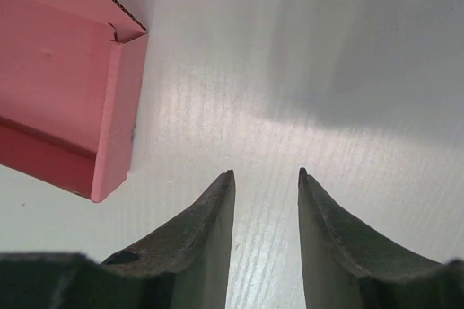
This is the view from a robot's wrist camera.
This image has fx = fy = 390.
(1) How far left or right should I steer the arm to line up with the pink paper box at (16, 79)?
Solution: left 12.5 centimeters
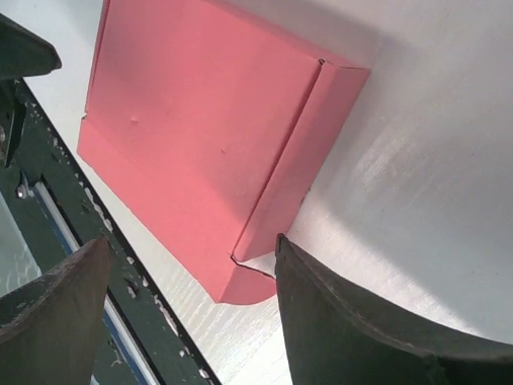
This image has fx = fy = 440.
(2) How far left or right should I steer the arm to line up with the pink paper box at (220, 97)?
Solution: right 1.1 centimeters
